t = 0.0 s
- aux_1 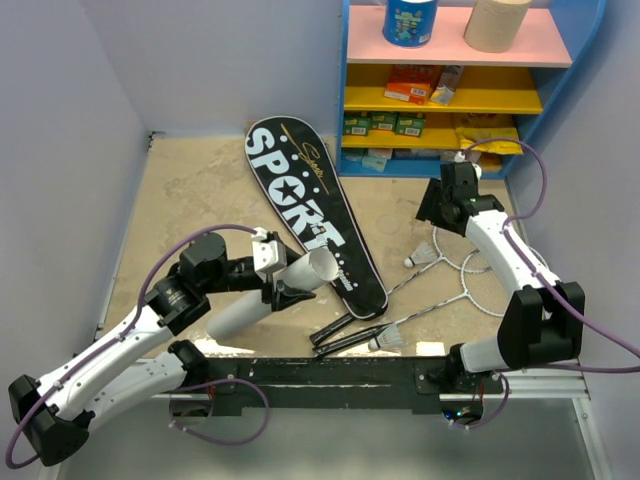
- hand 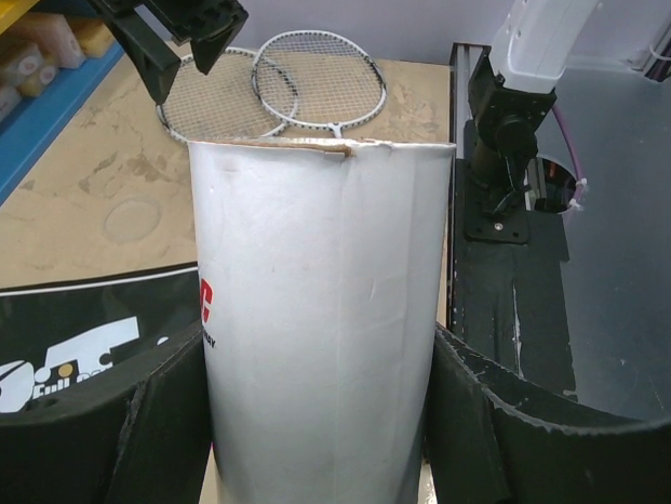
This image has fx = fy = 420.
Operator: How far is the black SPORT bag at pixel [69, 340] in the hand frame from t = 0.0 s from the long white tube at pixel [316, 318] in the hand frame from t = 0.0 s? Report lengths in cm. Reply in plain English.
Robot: The distance of the black SPORT bag at pixel [69, 340] in the hand frame from t = 0.0 s from the long white tube at pixel [316, 318] in the hand frame from t = 0.0 s is about 40.4 centimeters.
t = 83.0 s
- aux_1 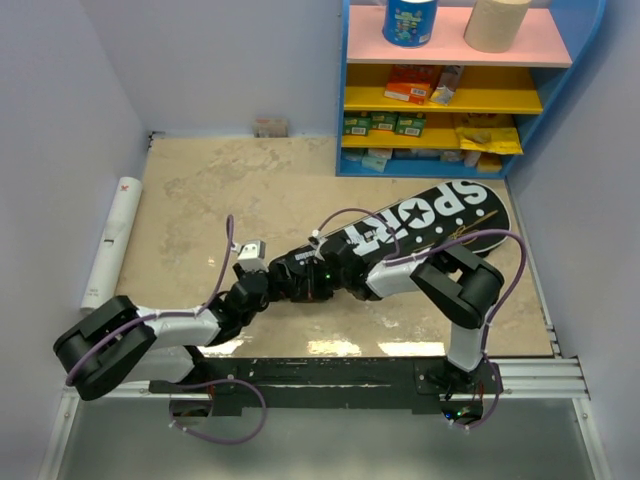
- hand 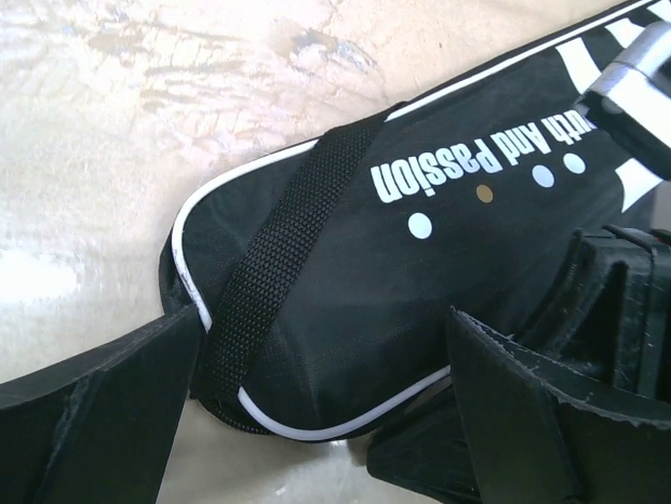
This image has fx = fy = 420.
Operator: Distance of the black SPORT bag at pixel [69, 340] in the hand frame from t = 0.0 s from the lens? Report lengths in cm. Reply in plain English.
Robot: Measured from the camera, the black SPORT bag at pixel [69, 340] in the hand frame from t = 0.0 s is 39.6 centimeters away.
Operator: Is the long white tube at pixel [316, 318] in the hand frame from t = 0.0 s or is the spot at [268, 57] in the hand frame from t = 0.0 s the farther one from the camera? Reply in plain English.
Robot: Seen from the camera, of the long white tube at pixel [316, 318] in the hand frame from t = 0.0 s and the spot at [268, 57] in the hand frame from t = 0.0 s the further one is the spot at [268, 57] in the hand frame from t = 0.0 s.
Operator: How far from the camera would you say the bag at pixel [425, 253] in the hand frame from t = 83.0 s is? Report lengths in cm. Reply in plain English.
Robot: The distance from the camera to the bag at pixel [425, 253] in the hand frame from t = 83.0 s is 16.5 centimeters.
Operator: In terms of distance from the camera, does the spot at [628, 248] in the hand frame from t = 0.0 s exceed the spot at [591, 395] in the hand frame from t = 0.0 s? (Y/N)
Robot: Y
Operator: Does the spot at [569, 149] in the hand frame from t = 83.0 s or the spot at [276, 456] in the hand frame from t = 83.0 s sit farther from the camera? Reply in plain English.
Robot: Of the spot at [569, 149] in the hand frame from t = 83.0 s and the spot at [276, 456] in the hand frame from t = 83.0 s, the one sitting further away is the spot at [569, 149] in the hand frame from t = 83.0 s.
